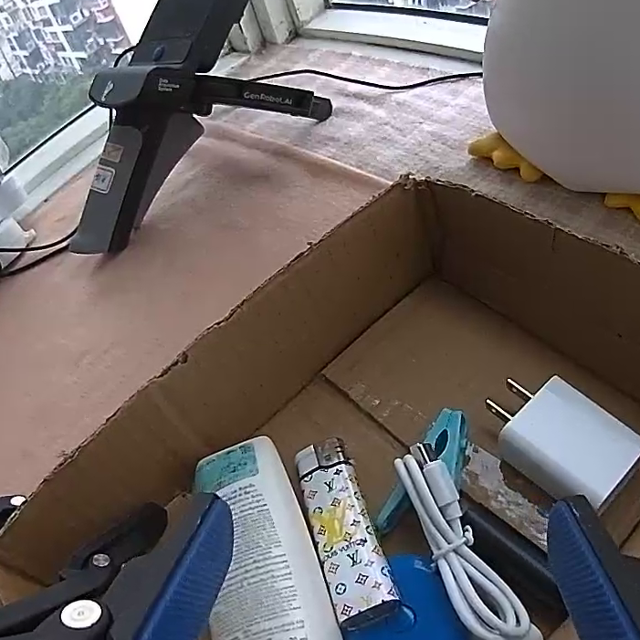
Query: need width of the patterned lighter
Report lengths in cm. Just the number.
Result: 2.2
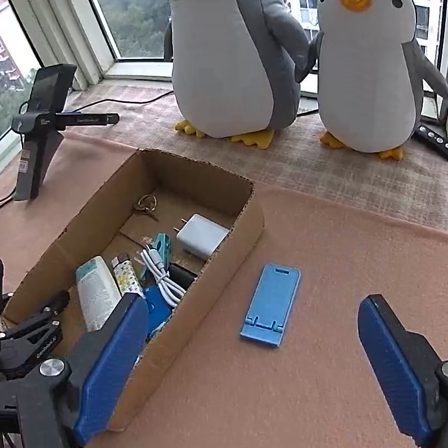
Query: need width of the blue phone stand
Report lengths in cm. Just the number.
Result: 3.7
